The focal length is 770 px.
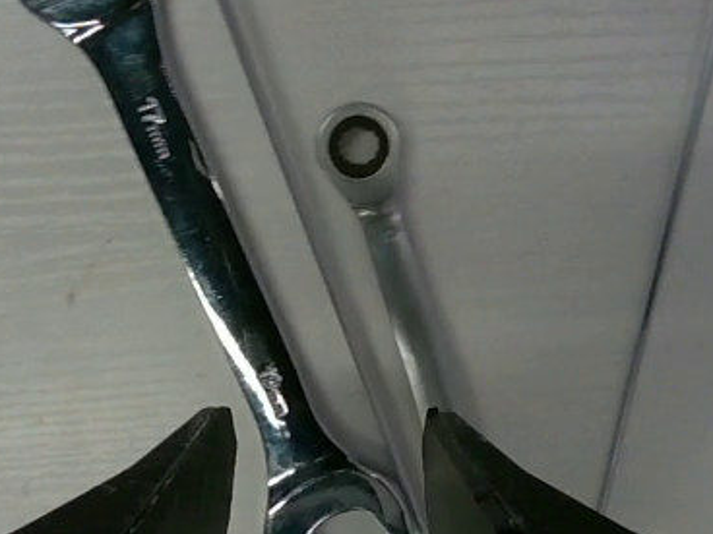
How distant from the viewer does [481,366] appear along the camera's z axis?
0.614ft

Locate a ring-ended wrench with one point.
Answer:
[390,244]

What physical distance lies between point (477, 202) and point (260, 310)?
0.185 ft

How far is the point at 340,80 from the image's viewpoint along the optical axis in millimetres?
170

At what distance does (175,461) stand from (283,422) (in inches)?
3.20

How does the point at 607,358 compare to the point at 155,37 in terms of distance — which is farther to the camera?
the point at 607,358

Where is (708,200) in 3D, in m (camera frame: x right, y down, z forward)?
(0.080, -0.015, 0.178)

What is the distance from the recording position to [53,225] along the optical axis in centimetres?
17.7

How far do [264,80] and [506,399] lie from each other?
96 mm

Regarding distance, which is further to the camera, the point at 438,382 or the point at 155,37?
the point at 438,382

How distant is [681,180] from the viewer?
0.580 ft

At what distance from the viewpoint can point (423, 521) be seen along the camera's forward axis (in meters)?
0.197

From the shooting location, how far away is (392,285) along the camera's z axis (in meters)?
0.180

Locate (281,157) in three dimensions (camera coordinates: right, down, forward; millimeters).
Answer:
(-17, -24, 174)

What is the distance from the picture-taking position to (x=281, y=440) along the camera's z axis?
0.622 ft

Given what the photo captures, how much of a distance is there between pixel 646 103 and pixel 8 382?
6.48 inches

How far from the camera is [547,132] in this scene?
0.569 feet

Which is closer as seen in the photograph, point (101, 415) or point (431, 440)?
point (431, 440)
